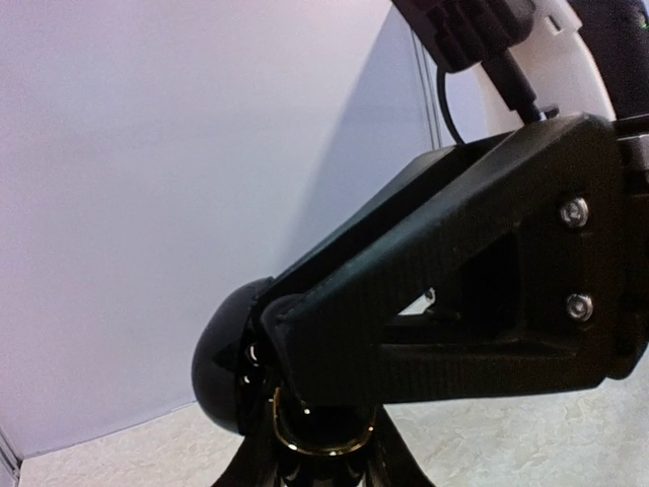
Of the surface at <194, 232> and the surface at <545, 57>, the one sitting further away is the surface at <194, 232>.
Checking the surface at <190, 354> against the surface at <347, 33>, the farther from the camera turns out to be the surface at <347, 33>.
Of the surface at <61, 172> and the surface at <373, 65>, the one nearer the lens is the surface at <61, 172>.
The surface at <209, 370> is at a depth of 63 millimetres.
